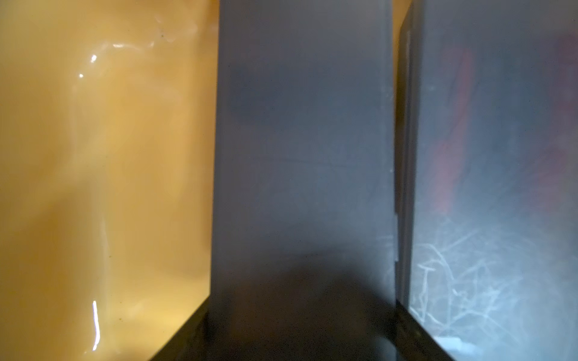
Prompt: Tell me how much farther the gripper must advance to line up with the black case at (300, 156). Use centimeters.
Response: 1.7 centimeters

Prompt: Within 3.4 centimeters, is the end effector aimed at the black case at (300, 156)?
A. No
B. Yes
Response: A.

